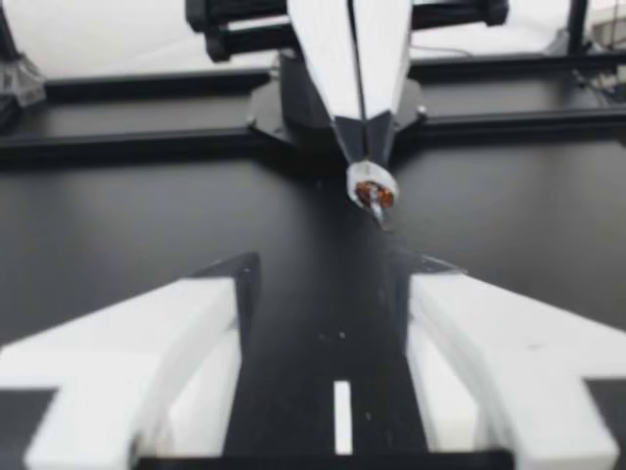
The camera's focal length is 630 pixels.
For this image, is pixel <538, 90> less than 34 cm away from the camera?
No
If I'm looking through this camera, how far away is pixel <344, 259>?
Depth: 53 cm.
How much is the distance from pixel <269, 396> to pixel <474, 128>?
Somewhere around 39 cm.
